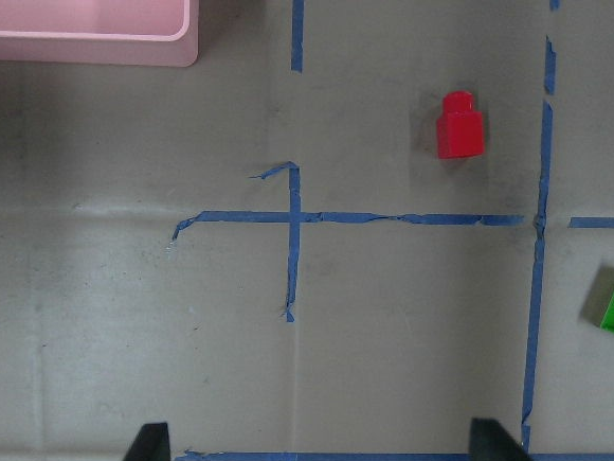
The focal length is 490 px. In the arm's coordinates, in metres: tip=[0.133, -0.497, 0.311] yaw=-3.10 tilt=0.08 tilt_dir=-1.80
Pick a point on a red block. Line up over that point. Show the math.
Red block: at (459, 125)
Where the gripper would land: (287, 302)
Offset right in the image ≈ 0.156 m
Offset up in the image ≈ 0.158 m
Image right, in the arm's axes = (cos(yaw), sin(yaw)) = (cos(-3.10), sin(-3.10)) = (-0.999, -0.042)
Image up, in the arm's axes = (-sin(yaw), cos(yaw)) = (0.042, -0.999)
Move = offset right · image right + offset up · image up = 0.156 · (-0.999, -0.042) + 0.158 · (0.042, -0.999) = (-0.149, -0.164) m
Goal = tip + move = (0.133, -0.497) + (-0.149, -0.164) = (-0.016, -0.661) m
Distance to move = √((-0.149)² + (-0.164)²) = 0.222 m
Lined up before the move (within 0.02 m)? 0.222 ≥ 0.02, so no
